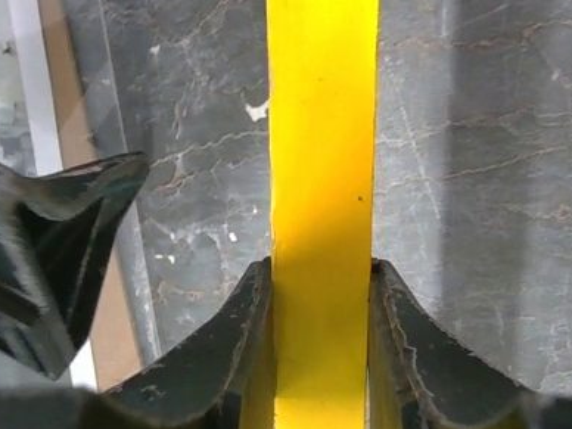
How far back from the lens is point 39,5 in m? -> 0.252 m
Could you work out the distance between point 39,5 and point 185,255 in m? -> 0.113 m
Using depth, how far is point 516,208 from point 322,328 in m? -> 0.107 m
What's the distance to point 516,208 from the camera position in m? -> 0.208 m
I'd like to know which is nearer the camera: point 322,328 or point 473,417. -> Point 473,417
